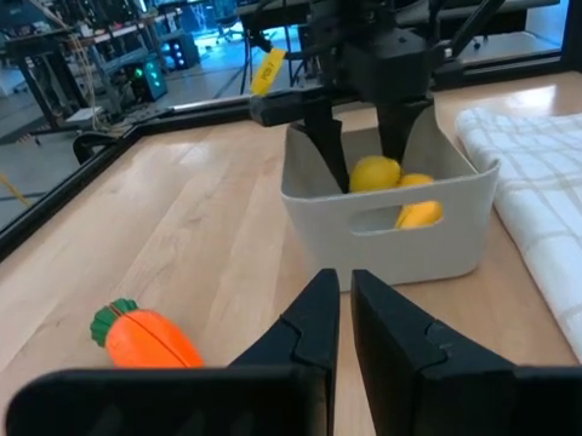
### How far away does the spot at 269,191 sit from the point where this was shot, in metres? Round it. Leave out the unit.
0.44

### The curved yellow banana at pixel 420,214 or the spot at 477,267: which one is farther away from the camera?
spot at 477,267

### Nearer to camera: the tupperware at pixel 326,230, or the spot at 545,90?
tupperware at pixel 326,230

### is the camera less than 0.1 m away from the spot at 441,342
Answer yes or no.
Yes.

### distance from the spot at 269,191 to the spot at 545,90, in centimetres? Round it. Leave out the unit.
43

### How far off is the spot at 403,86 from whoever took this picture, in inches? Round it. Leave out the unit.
11

